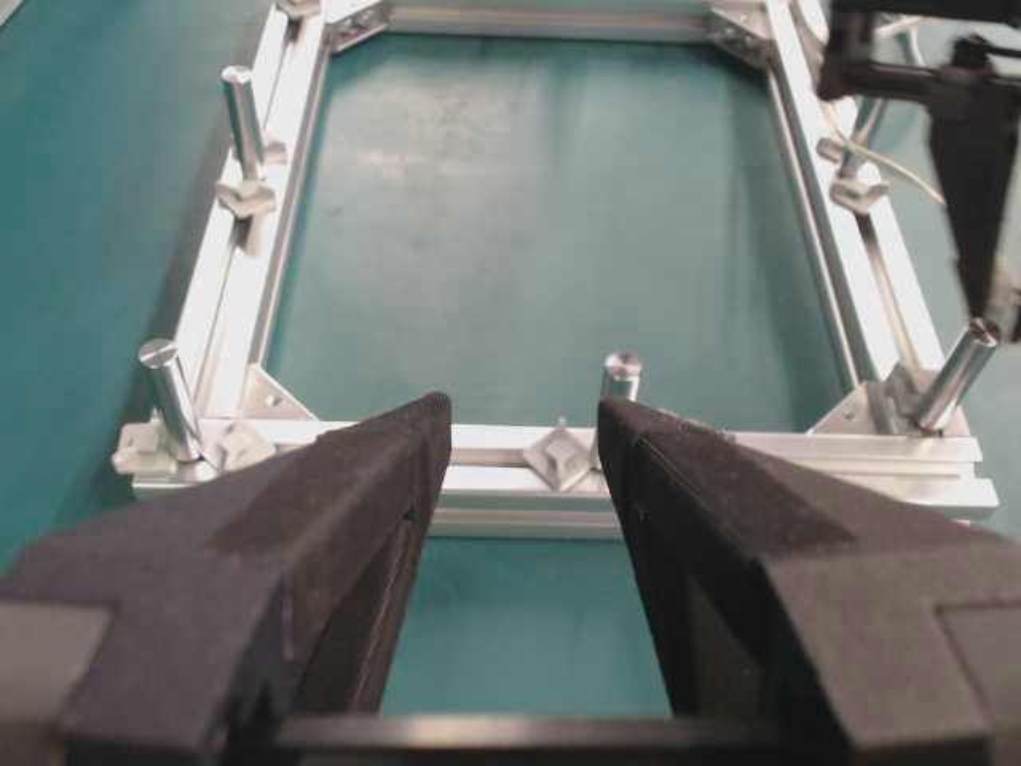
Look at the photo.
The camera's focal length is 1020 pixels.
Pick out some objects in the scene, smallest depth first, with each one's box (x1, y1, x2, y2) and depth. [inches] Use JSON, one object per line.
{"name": "metal cylindrical post", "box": [590, 353, 643, 469], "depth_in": 12.7}
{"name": "metal cylindrical post", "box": [139, 338, 203, 461], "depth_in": 13.1}
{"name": "metal cylindrical post", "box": [916, 319, 1000, 432], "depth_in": 13.3}
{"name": "metal cylindrical post", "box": [222, 65, 266, 180], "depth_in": 16.2}
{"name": "silver aluminum frame", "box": [120, 0, 997, 538], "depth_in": 16.6}

